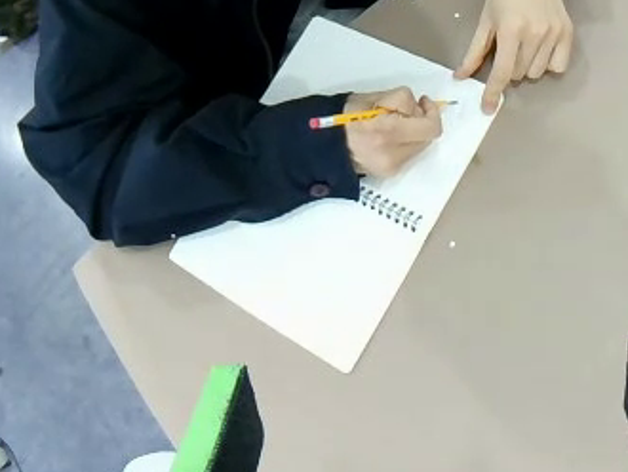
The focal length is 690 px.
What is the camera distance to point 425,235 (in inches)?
22.74

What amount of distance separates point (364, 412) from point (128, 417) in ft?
3.898

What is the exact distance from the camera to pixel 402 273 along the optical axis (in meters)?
0.577

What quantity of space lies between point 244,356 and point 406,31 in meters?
0.335

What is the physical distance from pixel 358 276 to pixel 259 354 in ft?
0.368

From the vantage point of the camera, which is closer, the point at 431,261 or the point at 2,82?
the point at 431,261

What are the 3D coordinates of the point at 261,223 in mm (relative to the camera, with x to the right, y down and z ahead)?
(-48, -11, 628)

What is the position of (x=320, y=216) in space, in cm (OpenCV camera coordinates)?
(0.6, -1.7, 61.0)

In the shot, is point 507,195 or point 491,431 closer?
point 491,431

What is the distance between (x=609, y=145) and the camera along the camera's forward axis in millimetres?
543

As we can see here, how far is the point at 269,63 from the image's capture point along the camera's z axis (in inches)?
30.46

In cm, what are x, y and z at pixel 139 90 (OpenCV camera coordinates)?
(-15.7, -12.7, 59.4)

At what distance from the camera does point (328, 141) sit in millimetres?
557

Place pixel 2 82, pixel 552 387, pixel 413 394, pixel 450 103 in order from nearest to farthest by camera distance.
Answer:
1. pixel 552 387
2. pixel 413 394
3. pixel 450 103
4. pixel 2 82

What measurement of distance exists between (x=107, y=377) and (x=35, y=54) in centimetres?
101.0

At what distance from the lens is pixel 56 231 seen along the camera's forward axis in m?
1.786

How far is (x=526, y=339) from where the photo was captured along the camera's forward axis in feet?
1.754

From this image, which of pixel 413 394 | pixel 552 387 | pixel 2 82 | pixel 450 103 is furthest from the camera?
pixel 2 82

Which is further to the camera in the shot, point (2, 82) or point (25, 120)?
point (2, 82)

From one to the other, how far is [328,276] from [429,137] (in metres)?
0.148

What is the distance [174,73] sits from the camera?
2.002 feet

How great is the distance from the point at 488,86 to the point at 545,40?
0.206ft

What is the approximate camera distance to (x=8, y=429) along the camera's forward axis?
170.5cm
